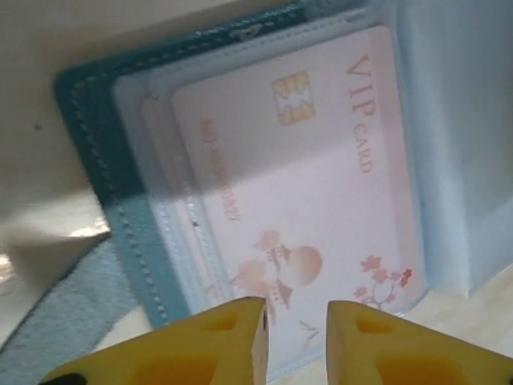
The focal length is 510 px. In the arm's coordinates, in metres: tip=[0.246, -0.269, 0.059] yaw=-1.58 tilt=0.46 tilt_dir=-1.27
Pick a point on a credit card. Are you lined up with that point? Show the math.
Credit card: at (303, 172)
Going straight down, the gripper lands at: (234, 235)
Error right in the image ~ 0.019 m
Error up in the image ~ 0.014 m
Image right, in the arm's axes = (cos(yaw), sin(yaw)) = (cos(-1.58), sin(-1.58)) = (-0.009, -1.000)
Image up, in the arm's axes = (-sin(yaw), cos(yaw)) = (1.000, -0.009)
Move = error right * image right + error up * image up = 0.019 * (-0.009, -1.000) + 0.014 * (1.000, -0.009) = (0.014, -0.019) m
Goal = tip + move = (0.246, -0.269) + (0.014, -0.019) = (0.260, -0.288) m
Length of the move = sqrt(0.014**2 + (-0.019)**2) = 0.024 m
Lined up (within 0.02 m)? 0.024 >= 0.02, so no
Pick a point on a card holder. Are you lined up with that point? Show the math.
Card holder: at (85, 122)
Going straight down, the gripper lands at: (234, 235)
Error right in the image ~ -0.030 m
Error up in the image ~ 0.032 m
Image right, in the arm's axes = (cos(yaw), sin(yaw)) = (cos(-1.58), sin(-1.58)) = (-0.009, -1.000)
Image up, in the arm's axes = (-sin(yaw), cos(yaw)) = (1.000, -0.009)
Move = error right * image right + error up * image up = -0.030 * (-0.009, -1.000) + 0.032 * (1.000, -0.009) = (0.032, 0.030) m
Goal = tip + move = (0.246, -0.269) + (0.032, 0.030) = (0.278, -0.239) m
Length of the move = sqrt(0.032**2 + 0.030**2) = 0.044 m
Lined up (within 0.02 m)? 0.044 >= 0.02, so no
